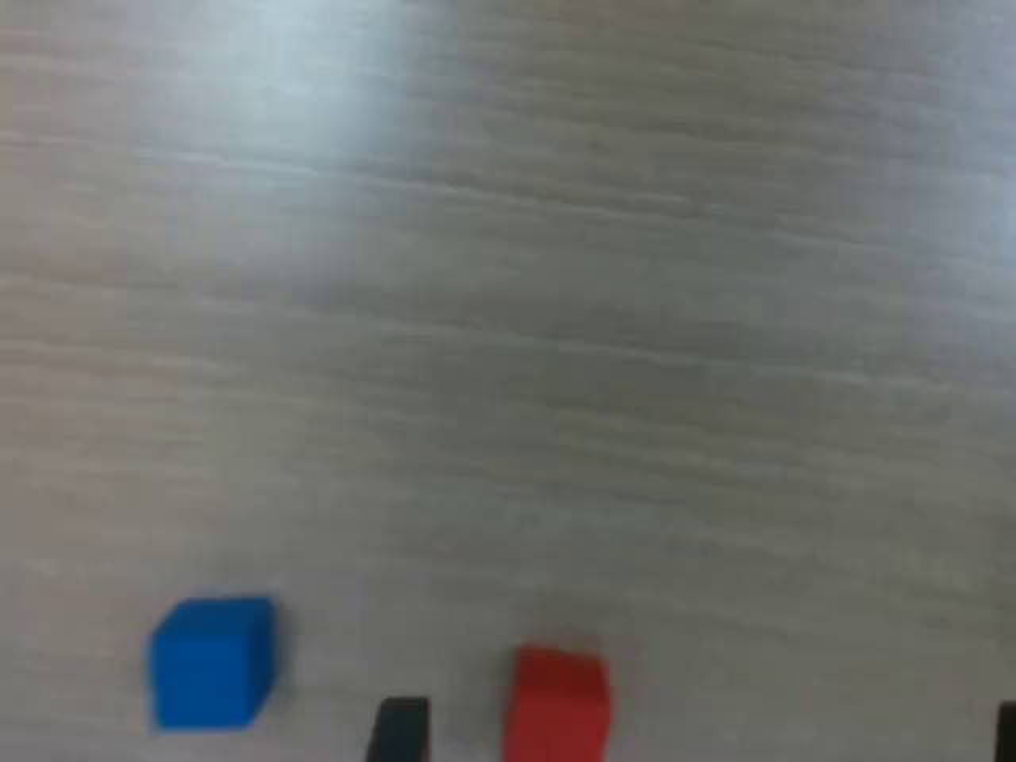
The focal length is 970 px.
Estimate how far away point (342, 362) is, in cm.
26.5
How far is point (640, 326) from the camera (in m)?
0.262
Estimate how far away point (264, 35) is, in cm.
25.3
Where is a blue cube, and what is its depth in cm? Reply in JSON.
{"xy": [213, 661], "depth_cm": 24.7}
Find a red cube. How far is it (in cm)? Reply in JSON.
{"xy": [558, 699], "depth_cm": 24.8}
